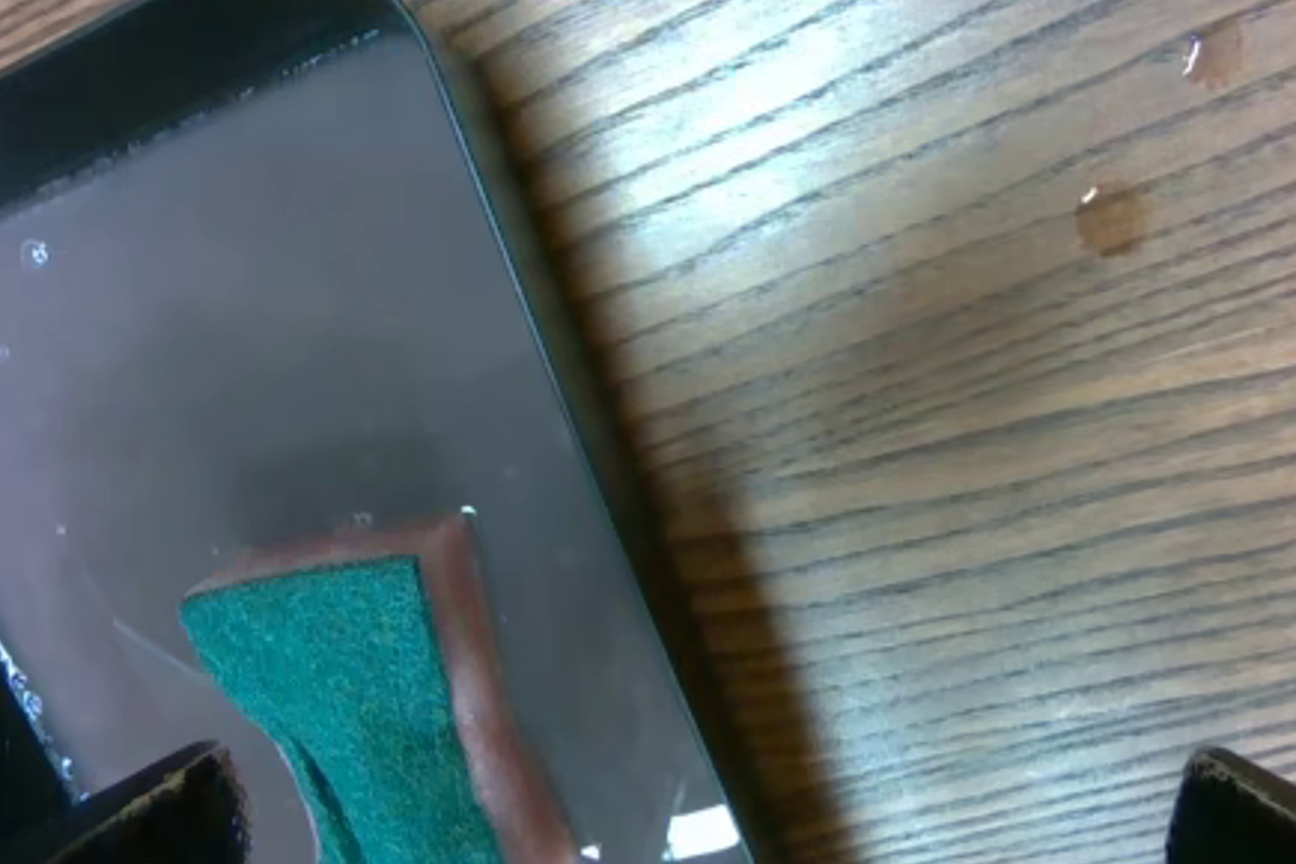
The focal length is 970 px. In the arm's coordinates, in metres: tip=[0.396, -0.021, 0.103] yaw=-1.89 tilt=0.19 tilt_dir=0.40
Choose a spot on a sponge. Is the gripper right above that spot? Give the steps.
Sponge: at (338, 630)
Spot straight below the gripper: (773, 466)
Gap right in the image ≈ -0.084 m
Gap up in the image ≈ -0.030 m
Image right, in the arm's axes = (cos(yaw), sin(yaw)) = (cos(-1.89), sin(-1.89)) = (-0.314, -0.949)
Image up, in the arm's axes = (-sin(yaw), cos(yaw)) = (0.949, -0.314)
Move = gap right × image right + gap up × image up = -0.084 × (-0.314, -0.949) + (-0.030) × (0.949, -0.314) = (-0.002, 0.089) m
Goal = tip + move = (0.396, -0.021) + (-0.002, 0.089) = (0.394, 0.068) m
Length of the move = √((-0.002)² + 0.089²) = 0.089 m
Lined up (within 0.02 m)? 0.089 ≥ 0.02, so no
